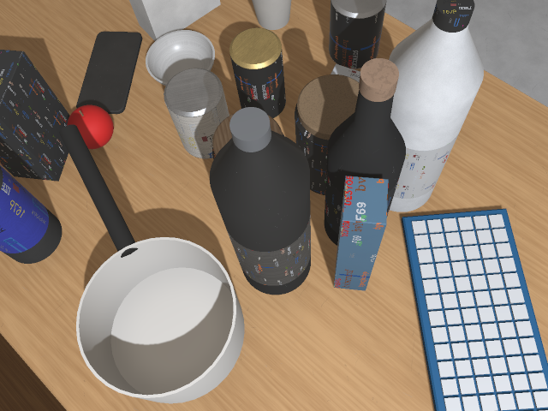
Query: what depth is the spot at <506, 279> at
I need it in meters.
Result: roughly 0.631 m
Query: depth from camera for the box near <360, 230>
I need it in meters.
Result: roughly 0.484 m
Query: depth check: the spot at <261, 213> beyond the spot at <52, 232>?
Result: no
